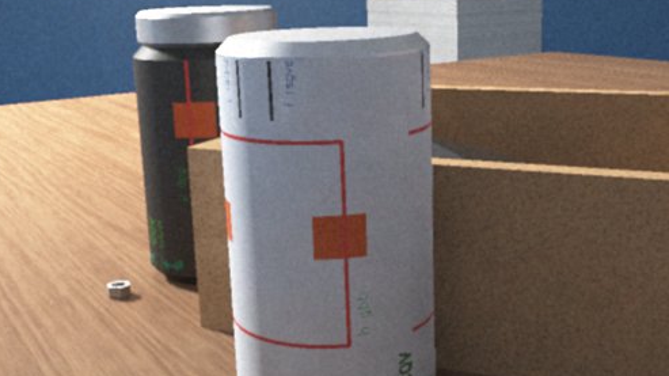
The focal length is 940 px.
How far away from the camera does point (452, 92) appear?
517mm

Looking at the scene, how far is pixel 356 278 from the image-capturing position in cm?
27.6

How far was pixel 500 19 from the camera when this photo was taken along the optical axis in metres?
1.942

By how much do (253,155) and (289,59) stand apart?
31mm

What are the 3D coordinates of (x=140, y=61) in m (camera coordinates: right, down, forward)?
(-0.087, -0.056, 0.423)

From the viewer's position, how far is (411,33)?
0.281 meters

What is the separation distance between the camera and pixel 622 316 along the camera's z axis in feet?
0.997

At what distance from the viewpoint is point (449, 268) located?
329 mm

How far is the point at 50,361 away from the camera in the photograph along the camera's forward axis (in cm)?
36.0

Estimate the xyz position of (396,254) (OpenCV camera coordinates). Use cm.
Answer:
(1.9, 2.0, 28.0)

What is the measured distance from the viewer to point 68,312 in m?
0.411

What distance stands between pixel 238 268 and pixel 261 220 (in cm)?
2.2

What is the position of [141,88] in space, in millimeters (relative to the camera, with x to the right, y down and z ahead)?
(-87, -45, 427)

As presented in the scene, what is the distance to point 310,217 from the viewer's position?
0.272 metres
